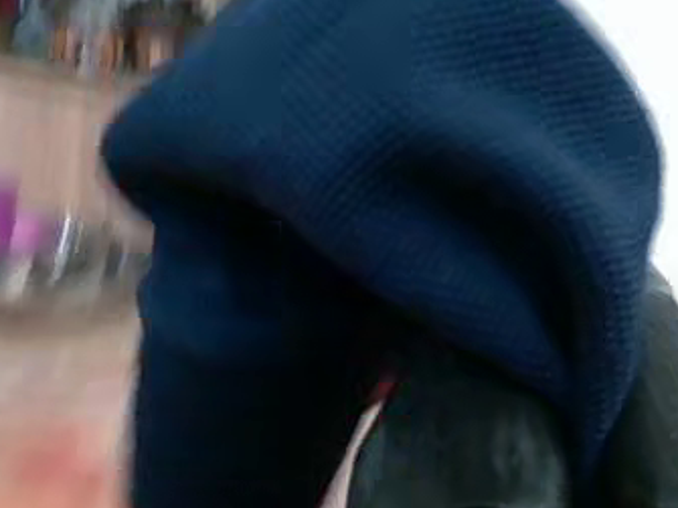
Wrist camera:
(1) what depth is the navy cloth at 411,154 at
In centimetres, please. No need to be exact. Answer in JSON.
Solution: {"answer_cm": 6}
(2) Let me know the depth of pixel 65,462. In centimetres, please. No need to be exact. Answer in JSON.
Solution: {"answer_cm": 43}
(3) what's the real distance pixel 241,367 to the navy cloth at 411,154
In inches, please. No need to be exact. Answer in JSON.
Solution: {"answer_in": 1}
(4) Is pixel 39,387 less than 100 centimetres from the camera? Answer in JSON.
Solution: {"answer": true}
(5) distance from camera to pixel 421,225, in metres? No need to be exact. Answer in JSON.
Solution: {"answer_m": 0.06}
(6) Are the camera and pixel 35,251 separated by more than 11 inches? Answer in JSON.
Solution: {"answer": true}
